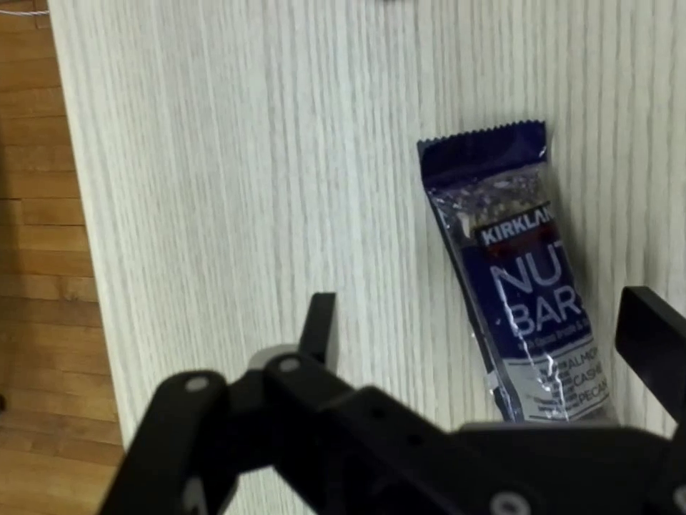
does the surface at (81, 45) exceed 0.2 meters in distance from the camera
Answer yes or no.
yes
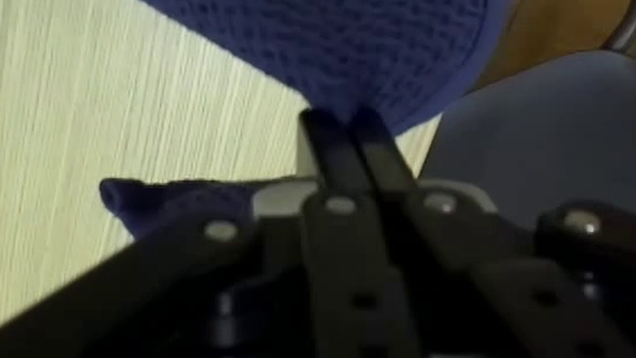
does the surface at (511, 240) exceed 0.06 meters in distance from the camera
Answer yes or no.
yes
